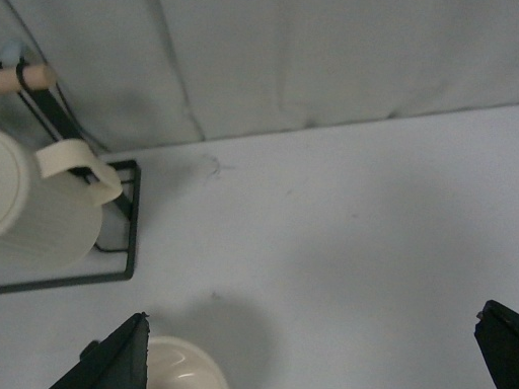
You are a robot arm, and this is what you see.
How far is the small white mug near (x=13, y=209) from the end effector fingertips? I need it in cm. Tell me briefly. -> That's about 19.4 cm.
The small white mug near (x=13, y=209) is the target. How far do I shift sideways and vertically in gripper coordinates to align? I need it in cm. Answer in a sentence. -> Move the gripper 14.7 cm to the left and 3.4 cm down.
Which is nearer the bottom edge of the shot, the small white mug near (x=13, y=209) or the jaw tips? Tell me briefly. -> The jaw tips are closer to the bottom edge than the small white mug near (x=13, y=209).
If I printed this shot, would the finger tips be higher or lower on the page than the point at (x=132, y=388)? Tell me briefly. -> In the shot, the finger tips appear higher than the point at (x=132, y=388).
